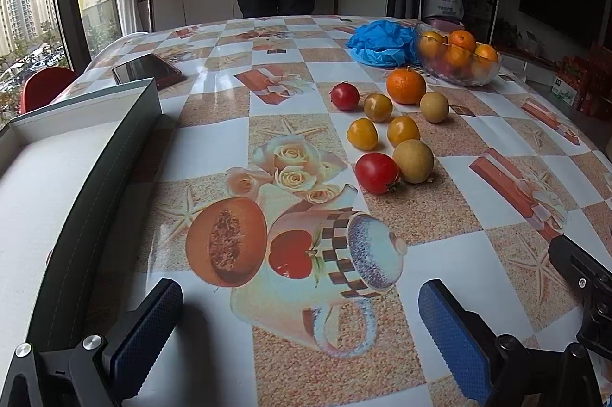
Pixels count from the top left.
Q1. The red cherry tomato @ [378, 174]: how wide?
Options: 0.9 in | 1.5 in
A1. 0.9 in

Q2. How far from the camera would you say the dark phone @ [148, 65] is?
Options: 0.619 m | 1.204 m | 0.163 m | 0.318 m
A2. 0.318 m

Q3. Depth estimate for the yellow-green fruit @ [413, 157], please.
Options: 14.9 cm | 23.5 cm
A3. 14.9 cm

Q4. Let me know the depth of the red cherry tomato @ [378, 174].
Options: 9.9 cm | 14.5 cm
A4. 14.5 cm

